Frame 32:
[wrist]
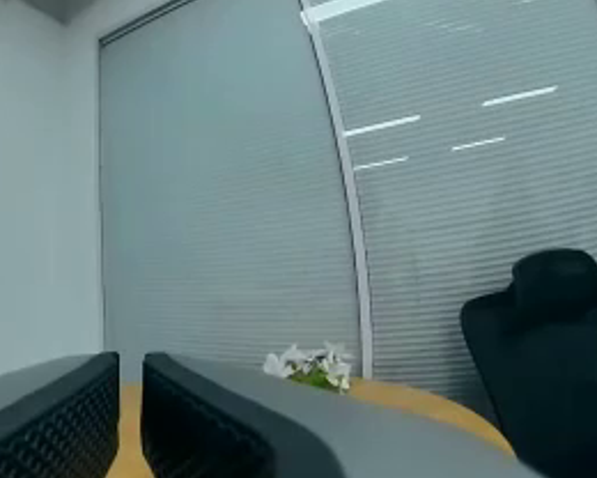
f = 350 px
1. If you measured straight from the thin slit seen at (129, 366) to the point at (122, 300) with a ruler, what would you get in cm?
around 28 centimeters
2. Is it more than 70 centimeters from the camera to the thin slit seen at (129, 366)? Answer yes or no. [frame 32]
yes
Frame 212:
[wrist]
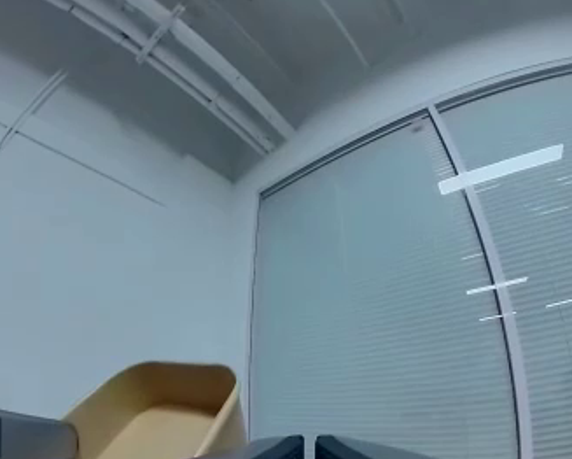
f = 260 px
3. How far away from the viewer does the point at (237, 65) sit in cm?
around 172 centimeters
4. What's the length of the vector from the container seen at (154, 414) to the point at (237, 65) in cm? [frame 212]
around 200 centimeters
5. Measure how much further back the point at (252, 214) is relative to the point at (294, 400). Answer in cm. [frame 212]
around 66 centimeters
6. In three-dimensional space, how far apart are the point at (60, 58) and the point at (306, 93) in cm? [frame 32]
around 127 centimeters
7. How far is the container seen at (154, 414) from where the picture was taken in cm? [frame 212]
around 17 centimeters
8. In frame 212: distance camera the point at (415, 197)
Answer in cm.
around 97 centimeters
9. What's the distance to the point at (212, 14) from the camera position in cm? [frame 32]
around 127 centimeters
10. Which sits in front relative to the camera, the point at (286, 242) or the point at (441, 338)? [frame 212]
the point at (441, 338)
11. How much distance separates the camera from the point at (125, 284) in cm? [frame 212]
around 98 centimeters
